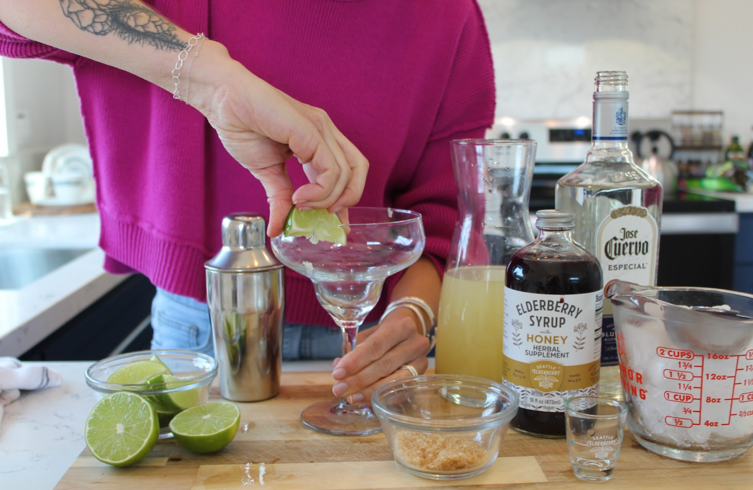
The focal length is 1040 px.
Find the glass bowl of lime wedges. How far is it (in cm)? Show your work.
Pixel: (157, 380)
Edges: (86, 374), (211, 385)
Size in the image = sqrt((211 - 86)**2 + (385 - 374)**2) = 125 px
Physical size ~ 10.0 cm
Depth = focal length * physical size / size in the image = 1040 * 10.0 / 125 = 83.2 cm
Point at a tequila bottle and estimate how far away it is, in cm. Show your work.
Pixel: (614, 207)
Edges: (607, 72), (618, 394)
Size in the image = sqrt((618 - 607)**2 + (394 - 72)**2) = 322 px
Physical size ~ 25.7 cm
Depth = focal length * physical size / size in the image = 1040 * 25.7 / 322 = 83.0 cm
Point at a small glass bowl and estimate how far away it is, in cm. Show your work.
Pixel: (445, 422)
Edges: (380, 421), (508, 425)
Size in the image = sqrt((508 - 380)**2 + (425 - 421)**2) = 128 px
Physical size ~ 9.2 cm
Depth = focal length * physical size / size in the image = 1040 * 9.2 / 128 = 74.8 cm
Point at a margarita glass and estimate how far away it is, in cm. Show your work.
Pixel: (353, 289)
Edges: (328, 431), (366, 208)
Size in the image = sqrt((366 - 328)**2 + (431 - 208)**2) = 226 px
Physical size ~ 18.0 cm
Depth = focal length * physical size / size in the image = 1040 * 18.0 / 226 = 82.8 cm
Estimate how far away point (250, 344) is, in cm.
89.1
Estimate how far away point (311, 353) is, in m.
1.082
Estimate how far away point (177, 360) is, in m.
0.886
